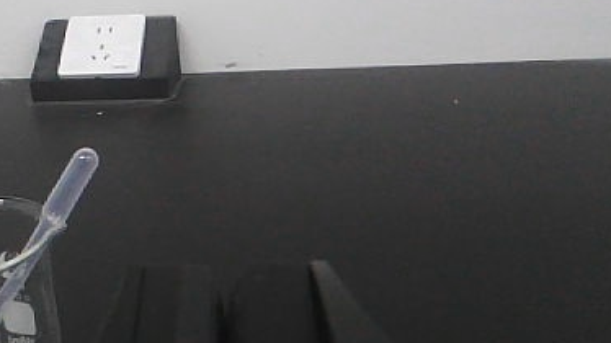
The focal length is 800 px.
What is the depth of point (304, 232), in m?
0.539
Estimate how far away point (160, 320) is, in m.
0.099
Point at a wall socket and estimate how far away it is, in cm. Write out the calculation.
Location: (107, 53)
Edge pixels: (62, 46), (142, 46)
Span in the image = 142 - 62 = 80 px
True span ≈ 8.5 cm
Distance from the camera = focal length × true span / span in the image = 800 × 8.5 / 80 = 85.0 cm
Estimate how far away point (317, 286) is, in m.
0.107
